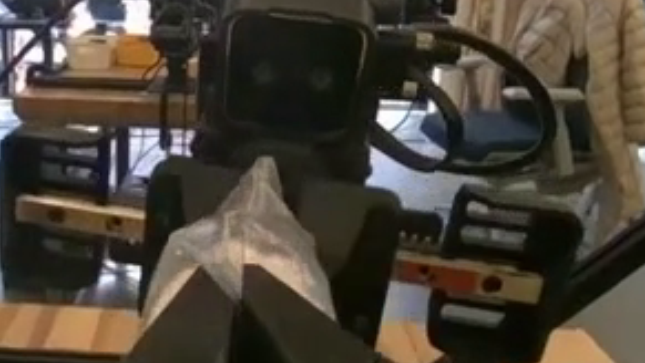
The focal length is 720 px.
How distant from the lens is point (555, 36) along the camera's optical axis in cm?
288.7

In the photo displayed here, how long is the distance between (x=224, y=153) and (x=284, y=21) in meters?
0.049

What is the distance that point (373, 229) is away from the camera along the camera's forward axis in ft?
0.715

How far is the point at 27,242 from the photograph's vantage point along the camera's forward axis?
0.236 m

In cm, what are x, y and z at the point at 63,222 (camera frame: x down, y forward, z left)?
(1.4, 23.2, 8.7)

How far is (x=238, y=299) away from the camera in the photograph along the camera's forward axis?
0.092m

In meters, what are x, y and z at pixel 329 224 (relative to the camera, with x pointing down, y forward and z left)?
(0.012, 0.213, -0.001)

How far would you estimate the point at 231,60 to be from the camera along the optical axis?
232mm

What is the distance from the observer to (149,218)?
216 mm

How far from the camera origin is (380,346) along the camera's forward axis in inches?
28.05

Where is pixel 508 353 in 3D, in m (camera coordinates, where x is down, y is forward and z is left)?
(0.056, 0.253, -0.059)

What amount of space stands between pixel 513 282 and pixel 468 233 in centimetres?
2.0

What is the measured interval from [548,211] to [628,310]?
9.210 feet

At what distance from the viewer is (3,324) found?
26.11 inches

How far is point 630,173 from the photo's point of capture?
2.728 metres
